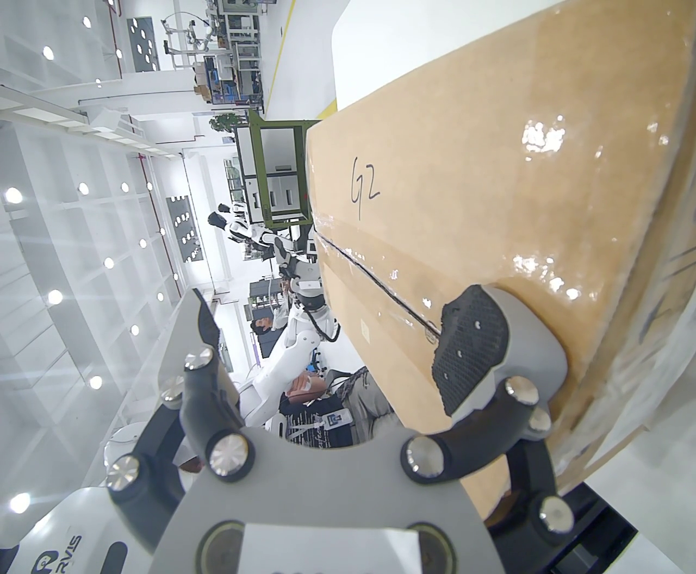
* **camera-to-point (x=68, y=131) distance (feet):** 13
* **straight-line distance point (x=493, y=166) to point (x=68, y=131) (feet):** 22
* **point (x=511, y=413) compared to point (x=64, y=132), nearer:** point (x=511, y=413)
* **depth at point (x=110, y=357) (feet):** 14
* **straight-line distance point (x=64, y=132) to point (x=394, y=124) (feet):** 22
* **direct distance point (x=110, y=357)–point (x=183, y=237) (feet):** 10
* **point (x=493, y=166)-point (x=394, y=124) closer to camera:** point (x=493, y=166)
